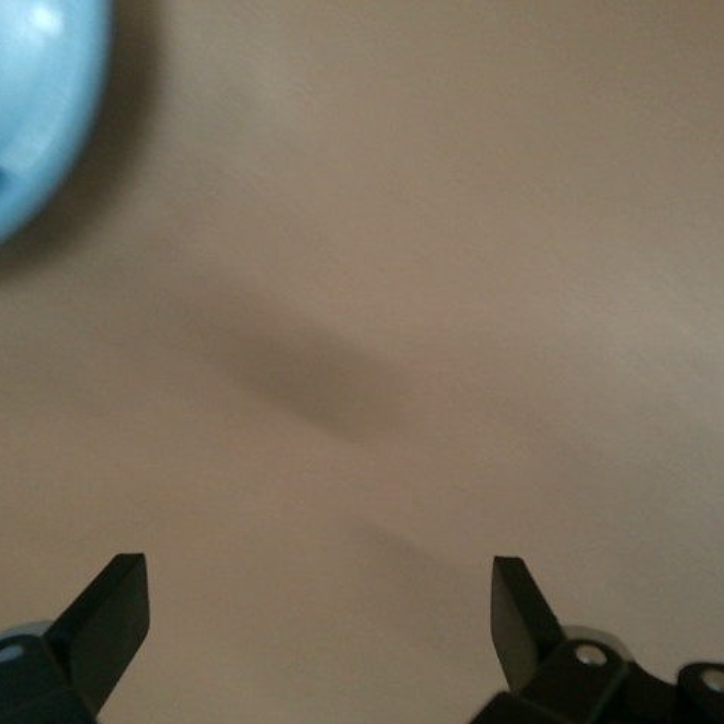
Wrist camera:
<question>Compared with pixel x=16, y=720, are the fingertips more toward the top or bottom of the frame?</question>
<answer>top</answer>
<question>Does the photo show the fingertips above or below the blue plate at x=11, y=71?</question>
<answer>below</answer>
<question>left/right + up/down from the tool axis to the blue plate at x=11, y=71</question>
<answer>left by 12.1 centimeters, up by 16.9 centimeters</answer>
